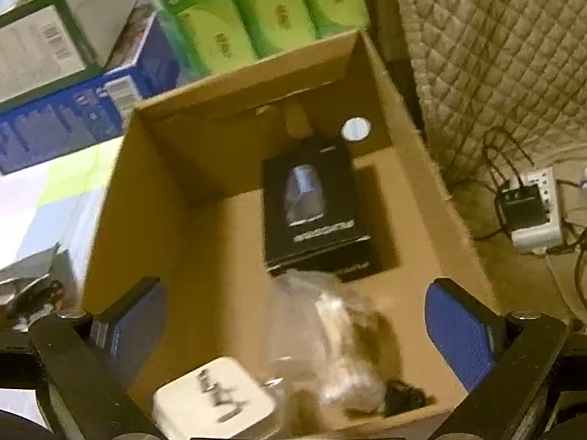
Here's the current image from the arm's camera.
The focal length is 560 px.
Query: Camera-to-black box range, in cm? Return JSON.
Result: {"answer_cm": 41.1}
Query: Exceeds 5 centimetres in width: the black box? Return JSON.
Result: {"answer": true}
